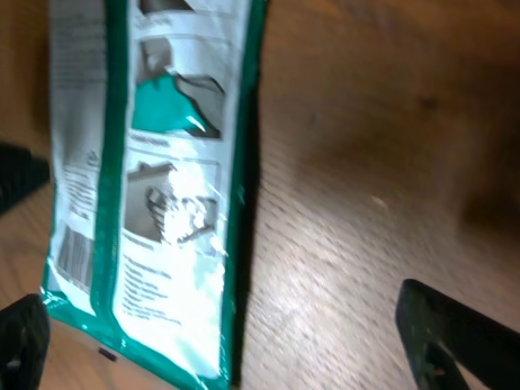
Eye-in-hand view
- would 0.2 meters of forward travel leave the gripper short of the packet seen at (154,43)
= no
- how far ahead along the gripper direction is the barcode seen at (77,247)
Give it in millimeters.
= 93
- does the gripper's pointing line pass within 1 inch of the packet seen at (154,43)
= no
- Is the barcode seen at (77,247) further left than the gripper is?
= yes
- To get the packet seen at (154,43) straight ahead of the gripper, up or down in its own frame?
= up
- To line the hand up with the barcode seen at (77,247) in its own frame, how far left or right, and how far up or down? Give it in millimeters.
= 74 to the left, 41 down
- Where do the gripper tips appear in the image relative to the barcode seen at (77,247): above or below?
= below
